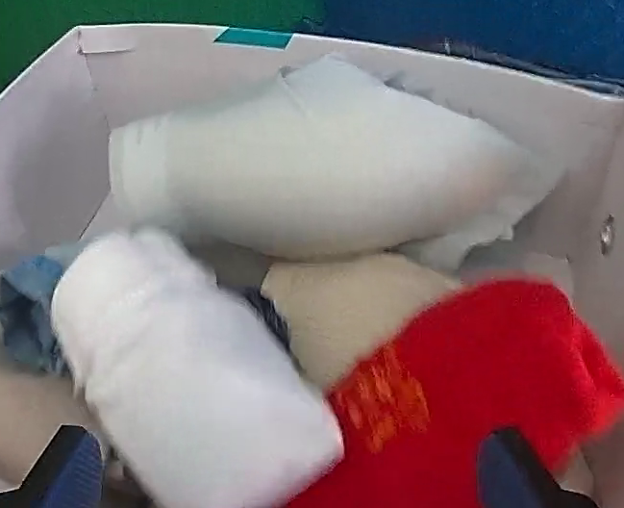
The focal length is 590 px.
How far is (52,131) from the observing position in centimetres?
28.0

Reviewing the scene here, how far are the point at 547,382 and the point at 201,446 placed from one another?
0.08 m

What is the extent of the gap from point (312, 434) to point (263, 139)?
115mm

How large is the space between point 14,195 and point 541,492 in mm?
261

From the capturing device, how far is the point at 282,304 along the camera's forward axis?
231mm

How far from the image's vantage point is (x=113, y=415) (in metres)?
0.14

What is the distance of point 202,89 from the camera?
286 millimetres

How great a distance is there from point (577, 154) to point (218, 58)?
0.17 metres

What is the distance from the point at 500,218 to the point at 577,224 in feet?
0.18

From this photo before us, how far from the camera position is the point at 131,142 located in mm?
226

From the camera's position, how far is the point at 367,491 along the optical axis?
137 mm

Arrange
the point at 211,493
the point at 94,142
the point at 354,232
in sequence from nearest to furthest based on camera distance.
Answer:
the point at 211,493 < the point at 354,232 < the point at 94,142

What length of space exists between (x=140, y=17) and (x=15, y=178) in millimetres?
264

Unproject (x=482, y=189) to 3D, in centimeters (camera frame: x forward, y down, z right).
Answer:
(23.0, -2.6, 6.8)

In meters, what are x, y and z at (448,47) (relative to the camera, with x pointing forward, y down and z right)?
(0.410, -0.152, 0.101)

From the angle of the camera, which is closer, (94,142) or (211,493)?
(211,493)

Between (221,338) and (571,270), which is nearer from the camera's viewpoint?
(221,338)

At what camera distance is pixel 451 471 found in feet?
0.44

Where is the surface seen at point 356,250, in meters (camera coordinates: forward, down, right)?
(0.233, -0.001, 0.017)

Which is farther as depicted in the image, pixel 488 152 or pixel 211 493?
pixel 488 152

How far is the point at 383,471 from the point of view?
13.8cm

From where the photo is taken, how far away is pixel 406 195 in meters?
0.22

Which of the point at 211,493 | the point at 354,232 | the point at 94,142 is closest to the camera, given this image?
the point at 211,493
